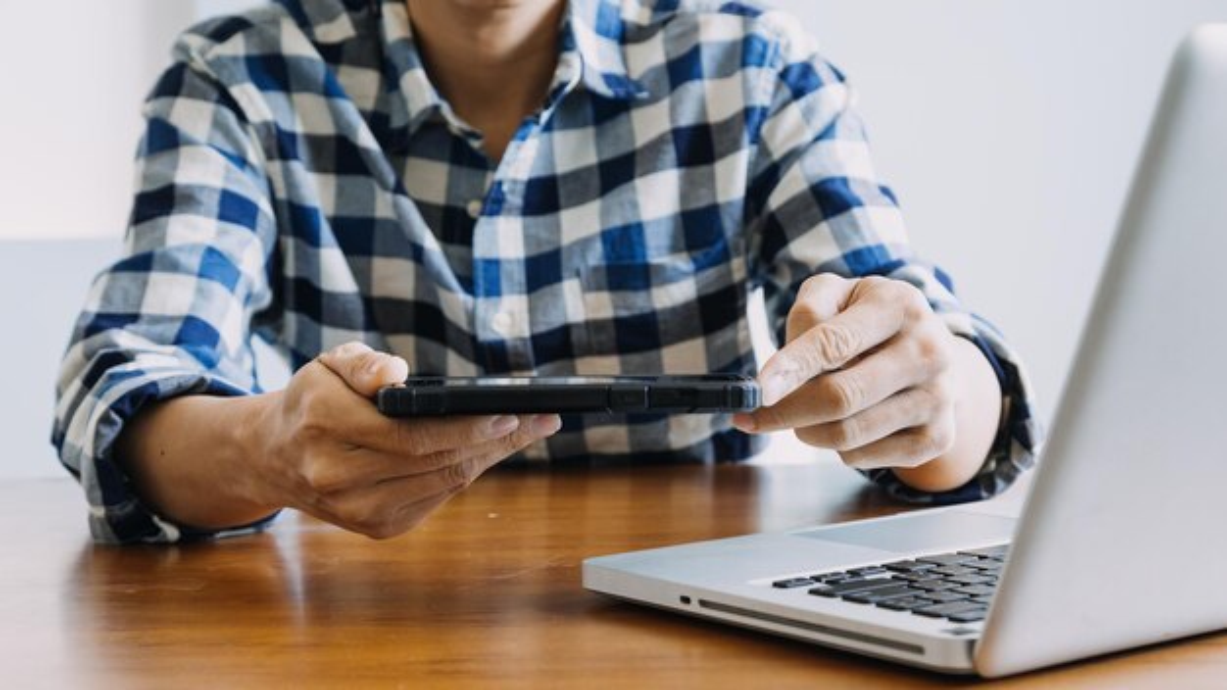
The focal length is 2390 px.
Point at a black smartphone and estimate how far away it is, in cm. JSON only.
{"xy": [571, 394], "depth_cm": 98.8}
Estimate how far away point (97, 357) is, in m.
1.319
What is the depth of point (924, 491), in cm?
136.0
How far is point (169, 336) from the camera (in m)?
1.382
